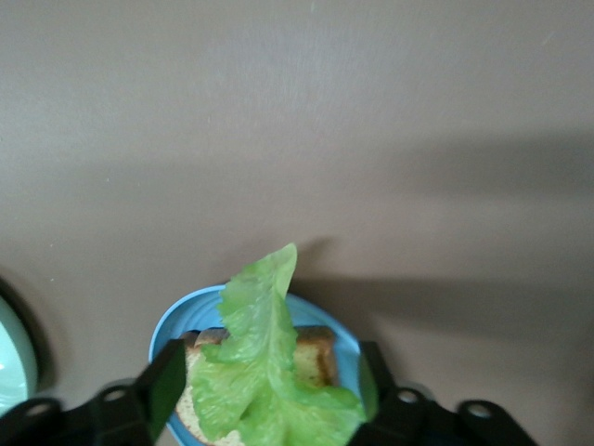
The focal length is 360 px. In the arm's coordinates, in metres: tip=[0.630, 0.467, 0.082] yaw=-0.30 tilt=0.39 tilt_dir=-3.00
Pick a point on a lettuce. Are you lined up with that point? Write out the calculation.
Lettuce: at (246, 390)
Spot straight below the gripper: (327, 279)
Error right in the image ≈ -0.041 m
Error up in the image ≈ -0.066 m
Image right, in the arm's axes = (cos(yaw), sin(yaw)) = (cos(-0.30), sin(-0.30)) = (0.955, -0.296)
Image up, in the arm's axes = (-sin(yaw), cos(yaw)) = (0.296, 0.955)
Move = error right × image right + error up × image up = -0.041 × (0.955, -0.296) + (-0.066) × (0.296, 0.955) = (-0.059, -0.051) m
New position = tip + move = (0.630, 0.467) + (-0.059, -0.051) = (0.571, 0.416) m
Length of the move = √((-0.059)² + (-0.051)²) = 0.078 m
Lined up (within 0.02 m)? 0.078 ≥ 0.02, so no
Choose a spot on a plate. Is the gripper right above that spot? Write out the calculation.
Plate: at (195, 311)
Spot straight below the gripper: (327, 279)
Error right in the image ≈ -0.094 m
Error up in the image ≈ -0.030 m
Image right, in the arm's axes = (cos(yaw), sin(yaw)) = (cos(-0.30), sin(-0.30)) = (0.955, -0.296)
Image up, in the arm's axes = (-sin(yaw), cos(yaw)) = (0.296, 0.955)
Move = error right × image right + error up × image up = -0.094 × (0.955, -0.296) + (-0.030) × (0.296, 0.955) = (-0.099, -0.001) m
New position = tip + move = (0.630, 0.467) + (-0.099, -0.001) = (0.531, 0.466) m
Length of the move = √((-0.099)² + (-0.001)²) = 0.099 m
Lined up (within 0.02 m)? 0.099 ≥ 0.02, so no
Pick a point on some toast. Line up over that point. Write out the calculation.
Toast: at (314, 357)
Spot straight below the gripper: (327, 279)
Error right in the image ≈ -0.002 m
Error up in the image ≈ -0.047 m
Image right, in the arm's axes = (cos(yaw), sin(yaw)) = (cos(-0.30), sin(-0.30)) = (0.955, -0.296)
Image up, in the arm's axes = (-sin(yaw), cos(yaw)) = (0.296, 0.955)
Move = error right × image right + error up × image up = -0.002 × (0.955, -0.296) + (-0.047) × (0.296, 0.955) = (-0.016, -0.044) m
New position = tip + move = (0.630, 0.467) + (-0.016, -0.044) = (0.614, 0.423) m
Length of the move = √((-0.016)² + (-0.044)²) = 0.047 m
Already lined up (within 0.02 m)? 0.047 ≥ 0.02, so no
